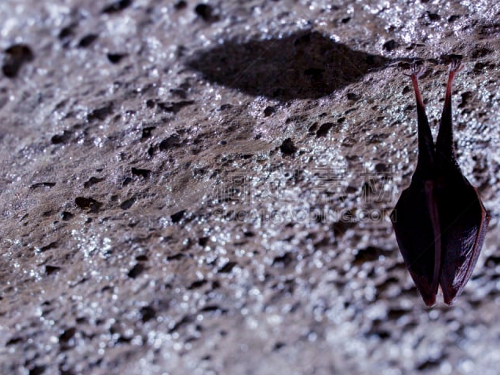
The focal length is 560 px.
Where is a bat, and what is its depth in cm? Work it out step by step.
Position in the image: (439, 209)
Opposite edges: (423, 67), (447, 303)
Size in pixels = √((447 − 423)² + (303 − 67)²) = 237 px
Physical size ≈ 7.3 cm
Distance from the camera = focal length × physical size / size in pixels = 560 × 7.3 / 237 = 17.2 cm
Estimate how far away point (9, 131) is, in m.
0.13
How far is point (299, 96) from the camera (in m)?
0.16
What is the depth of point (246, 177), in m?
0.17
